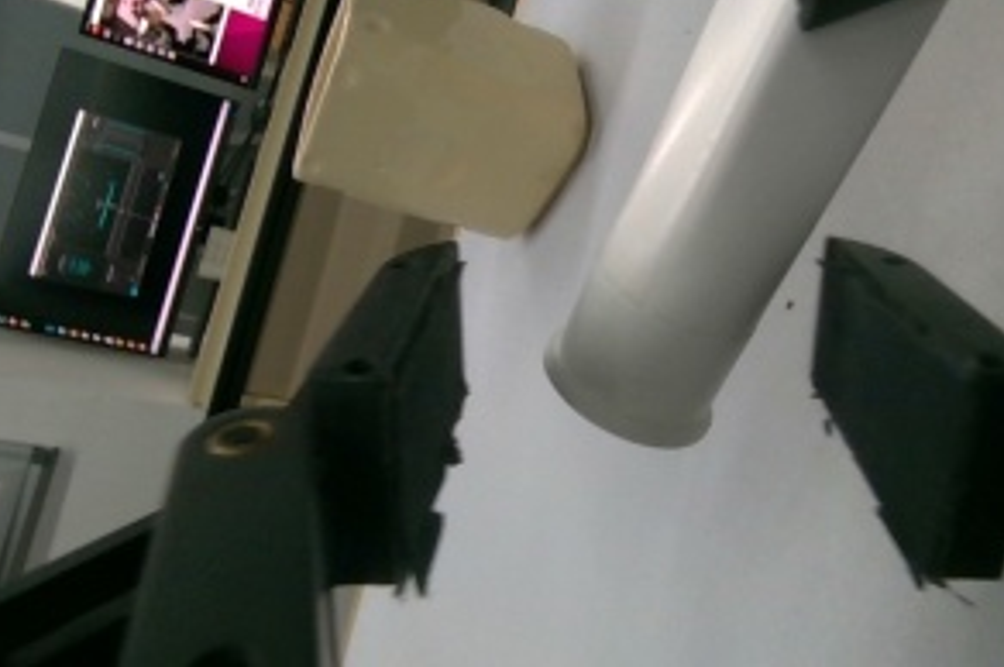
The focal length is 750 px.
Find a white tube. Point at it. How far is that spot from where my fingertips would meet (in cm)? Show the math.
Where the fingertips would meet: pixel (628, 304), depth ~ 11.4 cm
White tube: pixel (785, 91), depth ~ 8.5 cm
Forward = object depth - fingertip depth = 8.5 - 11.4 = -2.9 cm
Right of the fingertips ~ 1.6 cm
Down from the fingertips ~ -2.6 cm
Total distance = sqrt(forward**2 + right**2 + down**2) = sqrt((-2.9)**2 + 1.6**2 + (-2.6)**2) = 4.2 cm
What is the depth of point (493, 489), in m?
0.322
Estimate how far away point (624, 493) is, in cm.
23.0
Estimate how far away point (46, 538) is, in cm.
128.5
